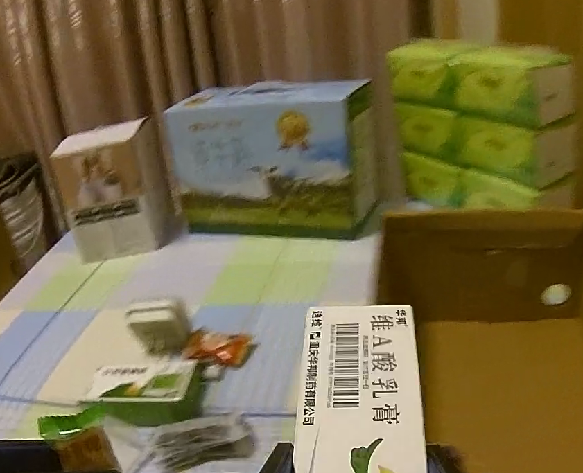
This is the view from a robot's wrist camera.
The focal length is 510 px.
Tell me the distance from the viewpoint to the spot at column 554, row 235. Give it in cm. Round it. 45
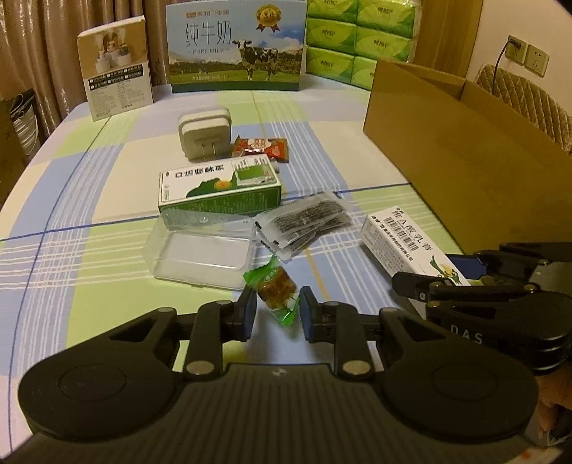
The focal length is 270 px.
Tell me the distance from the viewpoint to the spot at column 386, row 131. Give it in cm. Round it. 34
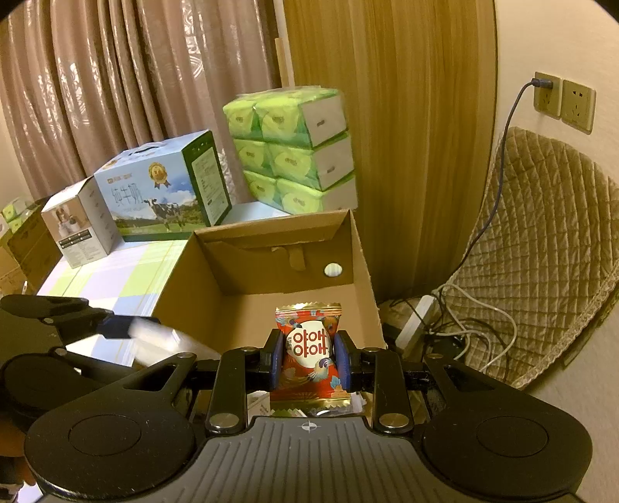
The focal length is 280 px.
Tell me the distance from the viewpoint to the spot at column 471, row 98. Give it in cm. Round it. 53
